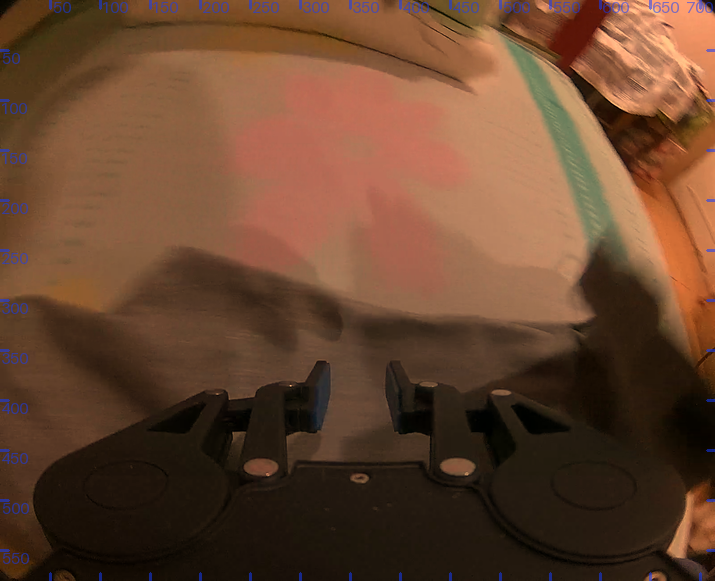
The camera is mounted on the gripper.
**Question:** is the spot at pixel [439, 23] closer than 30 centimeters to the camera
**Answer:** no

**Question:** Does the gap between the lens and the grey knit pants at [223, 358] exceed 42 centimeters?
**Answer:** no

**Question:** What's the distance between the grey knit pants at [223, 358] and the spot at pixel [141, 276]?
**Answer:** roughly 9.7 centimeters

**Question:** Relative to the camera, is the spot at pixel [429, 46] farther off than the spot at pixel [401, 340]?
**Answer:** yes

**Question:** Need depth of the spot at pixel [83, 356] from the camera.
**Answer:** roughly 17.1 centimeters

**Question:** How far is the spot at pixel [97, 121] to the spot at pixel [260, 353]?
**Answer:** roughly 34.5 centimeters

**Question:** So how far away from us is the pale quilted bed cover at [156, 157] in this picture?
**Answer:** roughly 26.6 centimeters

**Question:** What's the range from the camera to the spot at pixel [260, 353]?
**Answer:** roughly 22.1 centimeters

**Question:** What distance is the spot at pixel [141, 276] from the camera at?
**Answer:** roughly 21.9 centimeters

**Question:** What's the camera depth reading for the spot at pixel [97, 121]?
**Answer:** roughly 26.3 centimeters

